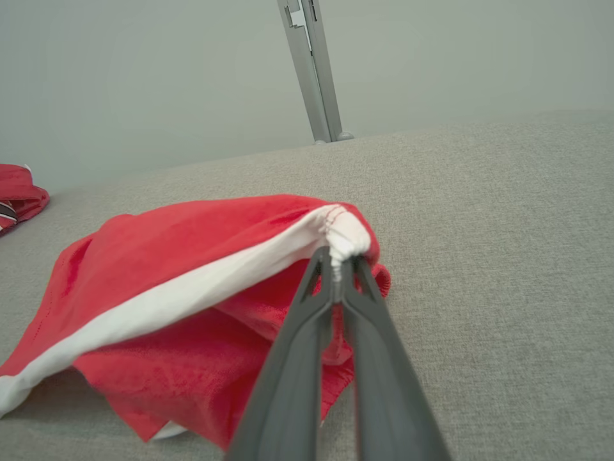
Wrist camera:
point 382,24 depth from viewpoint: 0.548 metres.
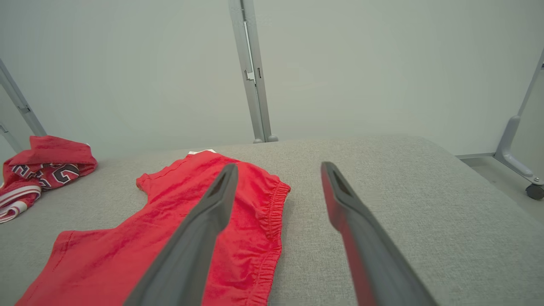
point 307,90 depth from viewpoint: 0.719 metres.
